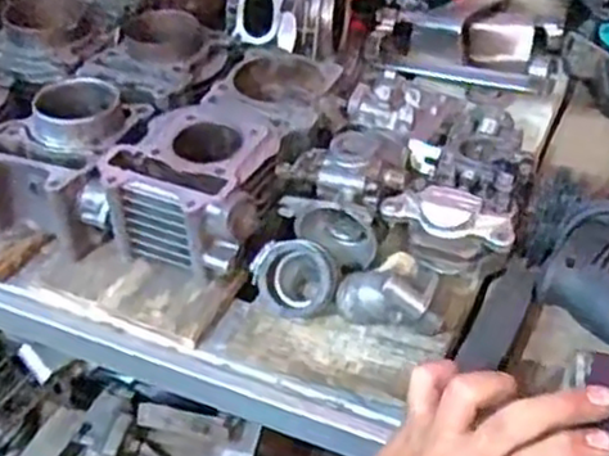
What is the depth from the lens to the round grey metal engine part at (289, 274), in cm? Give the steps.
Edges: (250, 272), (340, 272)
Actual span across the line of sight ~ 6.3 cm
Span in pixels = 340 - 250 = 90 px
Focal length ~ 840 px
Distance = focal length * actual span / span in pixels = 840 * 6.3 / 90 = 58.8 cm
